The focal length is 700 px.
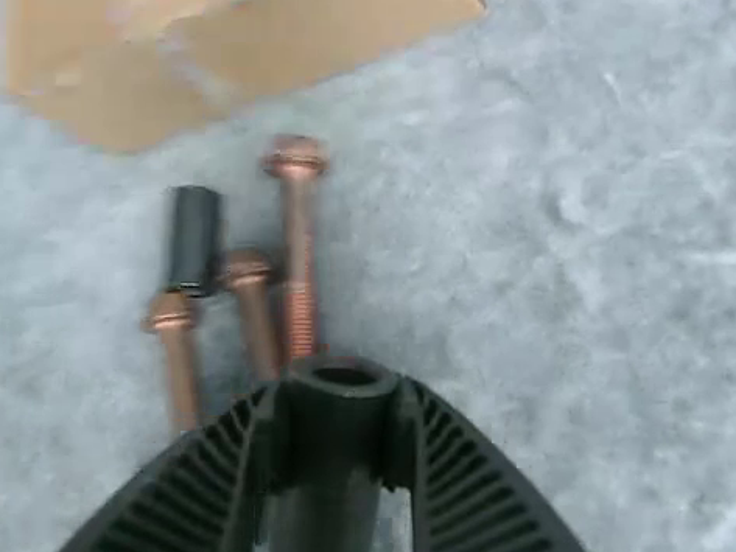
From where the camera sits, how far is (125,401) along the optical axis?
0.793 ft

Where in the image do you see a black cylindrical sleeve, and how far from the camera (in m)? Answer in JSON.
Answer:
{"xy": [325, 473], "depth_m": 0.124}

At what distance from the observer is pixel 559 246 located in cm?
18.5

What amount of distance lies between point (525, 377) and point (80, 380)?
161 mm

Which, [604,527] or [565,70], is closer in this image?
[604,527]

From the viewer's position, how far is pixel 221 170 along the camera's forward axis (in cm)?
24.6

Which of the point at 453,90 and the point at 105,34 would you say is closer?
the point at 453,90

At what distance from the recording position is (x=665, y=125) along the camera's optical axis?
18.0 cm

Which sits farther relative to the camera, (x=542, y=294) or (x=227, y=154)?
(x=227, y=154)

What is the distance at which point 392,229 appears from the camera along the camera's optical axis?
0.686ft

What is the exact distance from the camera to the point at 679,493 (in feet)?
0.525

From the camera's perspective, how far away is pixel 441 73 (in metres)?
0.214

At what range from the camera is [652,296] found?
6.78 inches

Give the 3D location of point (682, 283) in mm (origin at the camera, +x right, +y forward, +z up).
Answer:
(76, 170, -2)

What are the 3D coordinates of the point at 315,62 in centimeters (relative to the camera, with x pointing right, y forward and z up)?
(-1.7, 22.4, 6.8)

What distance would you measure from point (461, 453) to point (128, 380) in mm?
166

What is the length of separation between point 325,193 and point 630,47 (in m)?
0.098
